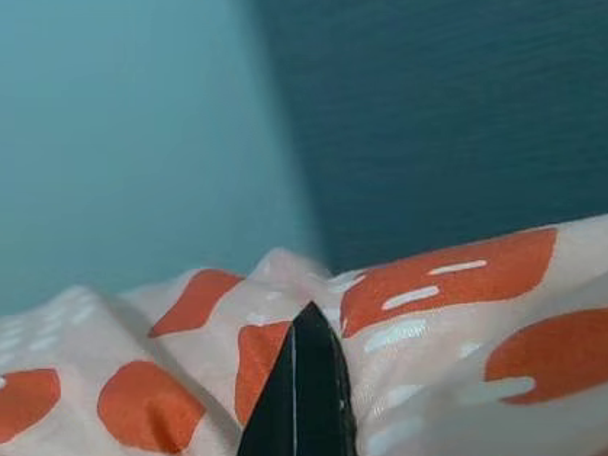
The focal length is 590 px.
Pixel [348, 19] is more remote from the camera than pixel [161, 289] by 9.2 cm.
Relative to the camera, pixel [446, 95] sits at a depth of 25.1 cm.
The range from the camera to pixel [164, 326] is 12.8 cm.
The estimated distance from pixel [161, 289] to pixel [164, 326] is 2.4 cm.
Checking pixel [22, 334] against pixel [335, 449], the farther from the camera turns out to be pixel [22, 334].
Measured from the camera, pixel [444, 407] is 7.7 cm away.
